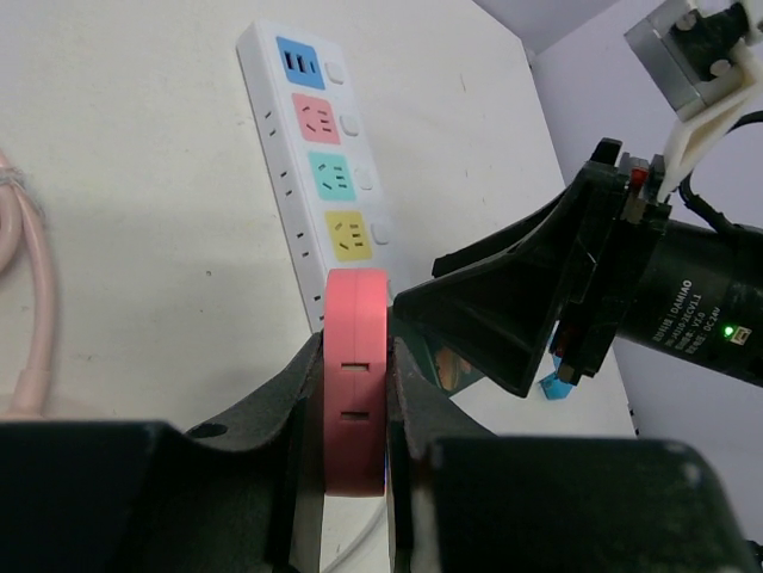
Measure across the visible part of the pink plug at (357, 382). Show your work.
True size ≈ 1.4 cm
Opposite edges: (325, 382), (387, 382)
Size in the image = 387 − 325 = 62 px
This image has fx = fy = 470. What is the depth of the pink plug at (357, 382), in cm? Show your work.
Depth = focal length × true size / size in the image = 470 × 1.4 / 62 = 10.6 cm
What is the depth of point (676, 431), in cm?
69.6
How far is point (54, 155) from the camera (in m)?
0.22
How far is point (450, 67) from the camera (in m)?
0.55
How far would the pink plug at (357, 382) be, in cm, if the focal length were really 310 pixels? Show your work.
Depth = focal length × true size / size in the image = 310 × 1.4 / 62 = 7.0 cm
